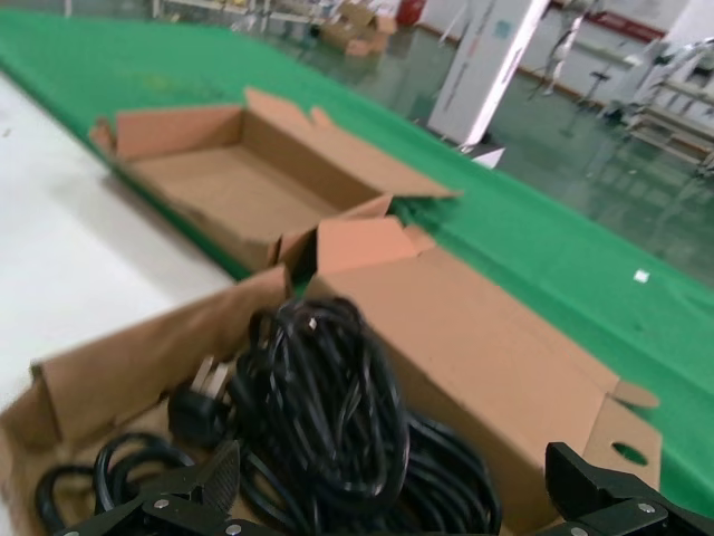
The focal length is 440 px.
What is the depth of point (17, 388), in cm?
26.5
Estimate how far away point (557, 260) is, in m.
0.605
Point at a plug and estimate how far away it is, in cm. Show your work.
Position in the image: (199, 413)
Edge pixels: (194, 445), (205, 360)
Span in the image = √((205 - 194)² + (445 - 360)²) = 86 px
Actual span ≈ 5.5 cm
Distance from the camera = focal length · actual span / span in the image = 440 · 5.5 / 86 = 28.1 cm
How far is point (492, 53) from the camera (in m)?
2.265
